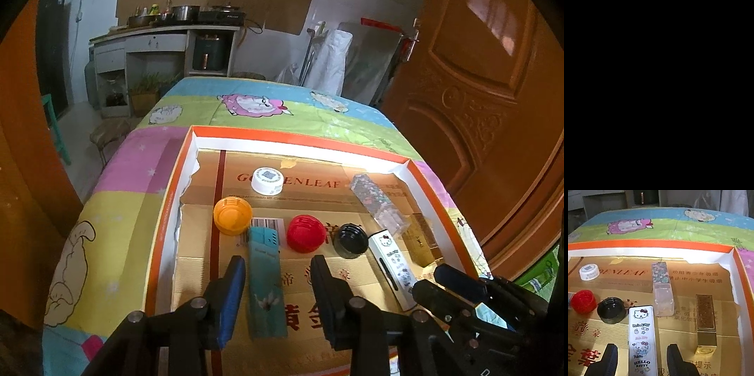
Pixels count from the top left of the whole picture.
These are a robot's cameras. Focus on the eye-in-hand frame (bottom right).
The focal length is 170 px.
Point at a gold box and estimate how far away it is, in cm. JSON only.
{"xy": [705, 321], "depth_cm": 14.9}
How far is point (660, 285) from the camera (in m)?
0.183
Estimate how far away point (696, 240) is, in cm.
29.9
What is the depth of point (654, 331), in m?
0.156
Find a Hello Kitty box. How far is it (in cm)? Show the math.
Position in the image: (643, 342)
Edge pixels: (628, 344), (656, 343)
Span in pixels = √((656 − 628)² + (344 − 343)²) = 28 px
True span ≈ 2.5 cm
Distance = focal length × true span ÷ span in pixels = 170 × 2.5 ÷ 28 = 15.2 cm
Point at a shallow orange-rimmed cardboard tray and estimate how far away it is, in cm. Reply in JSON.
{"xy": [747, 293], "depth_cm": 16.0}
